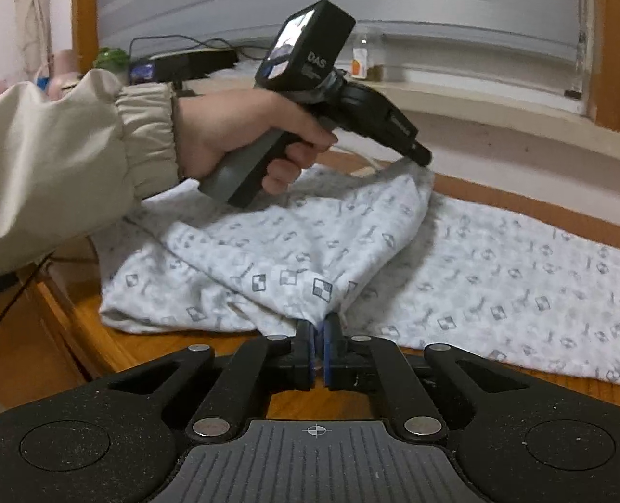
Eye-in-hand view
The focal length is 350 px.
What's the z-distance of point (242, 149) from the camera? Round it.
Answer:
That's 27 cm.
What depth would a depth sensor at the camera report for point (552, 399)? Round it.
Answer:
About 6 cm from the camera.
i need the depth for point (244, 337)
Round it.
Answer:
About 21 cm.
